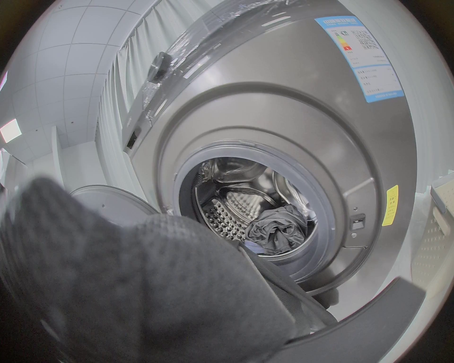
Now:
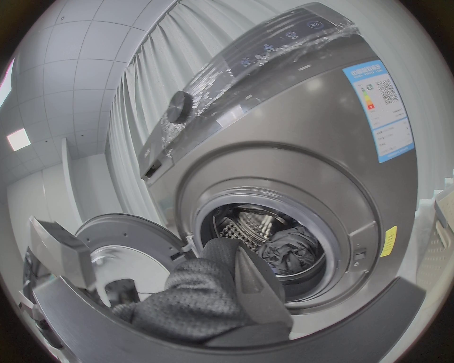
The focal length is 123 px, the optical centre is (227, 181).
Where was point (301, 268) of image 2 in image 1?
[290, 247]
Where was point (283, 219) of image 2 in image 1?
[271, 198]
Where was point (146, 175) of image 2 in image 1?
[128, 146]
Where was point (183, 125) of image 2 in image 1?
[161, 83]
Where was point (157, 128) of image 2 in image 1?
[139, 95]
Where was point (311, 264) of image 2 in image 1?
[300, 243]
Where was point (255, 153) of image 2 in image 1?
[231, 98]
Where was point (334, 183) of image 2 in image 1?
[321, 126]
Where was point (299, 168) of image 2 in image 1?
[279, 110]
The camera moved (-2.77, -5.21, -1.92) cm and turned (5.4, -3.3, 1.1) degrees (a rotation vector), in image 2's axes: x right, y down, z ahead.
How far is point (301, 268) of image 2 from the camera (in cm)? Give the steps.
In image 1: (290, 247)
Lens distortion: too large to triangulate
Depth by eye ~ 26.4 cm
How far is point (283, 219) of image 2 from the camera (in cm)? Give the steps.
In image 1: (271, 198)
Lens distortion: small
Without the rotation = (271, 198) rotated by (-5.4, 3.3, -1.1) degrees = (280, 210)
Shift in y = 210 - 219 = -9 px, too small to triangulate
Depth by eye ~ 47.2 cm
